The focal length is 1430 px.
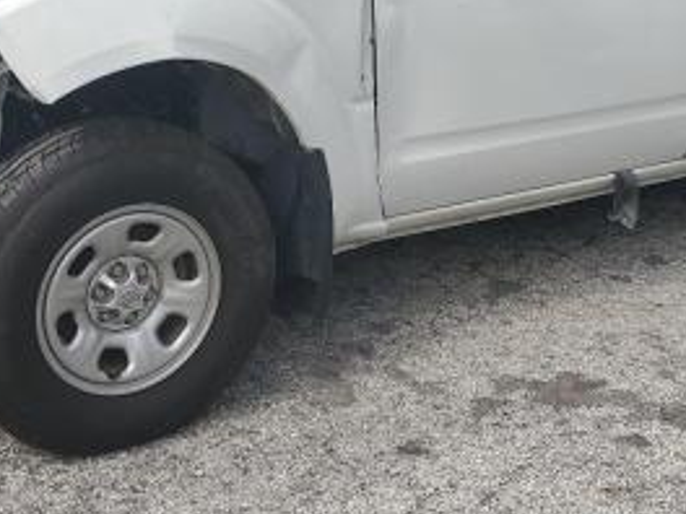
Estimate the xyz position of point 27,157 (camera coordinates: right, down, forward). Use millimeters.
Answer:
(-700, -223, 3190)

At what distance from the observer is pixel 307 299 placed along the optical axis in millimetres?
3744

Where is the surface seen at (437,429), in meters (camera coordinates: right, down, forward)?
(0.24, 0.43, 3.68)

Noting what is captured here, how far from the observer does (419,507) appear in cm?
333

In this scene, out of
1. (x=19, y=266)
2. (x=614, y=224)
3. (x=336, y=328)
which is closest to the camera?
(x=19, y=266)

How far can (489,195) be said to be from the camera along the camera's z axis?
4.07m

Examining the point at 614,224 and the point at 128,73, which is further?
the point at 614,224

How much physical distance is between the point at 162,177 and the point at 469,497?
102 centimetres

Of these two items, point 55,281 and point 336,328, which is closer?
point 55,281

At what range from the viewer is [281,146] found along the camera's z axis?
3596 mm

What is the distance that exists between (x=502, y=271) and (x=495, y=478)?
1403 millimetres

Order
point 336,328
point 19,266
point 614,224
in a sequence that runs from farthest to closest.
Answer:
point 614,224
point 336,328
point 19,266

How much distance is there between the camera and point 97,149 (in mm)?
3212

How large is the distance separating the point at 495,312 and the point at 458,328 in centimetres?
18

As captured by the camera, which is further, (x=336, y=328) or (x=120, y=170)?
(x=336, y=328)

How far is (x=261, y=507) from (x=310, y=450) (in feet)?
0.96

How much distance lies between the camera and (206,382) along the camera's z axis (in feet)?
11.6

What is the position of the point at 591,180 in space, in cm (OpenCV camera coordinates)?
(75, -23, 432)

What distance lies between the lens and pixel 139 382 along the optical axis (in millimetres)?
3456

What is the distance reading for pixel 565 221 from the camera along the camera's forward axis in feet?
17.3

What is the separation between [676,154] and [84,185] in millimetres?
2110

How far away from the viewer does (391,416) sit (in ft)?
12.3

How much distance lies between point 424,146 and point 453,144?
0.10 meters
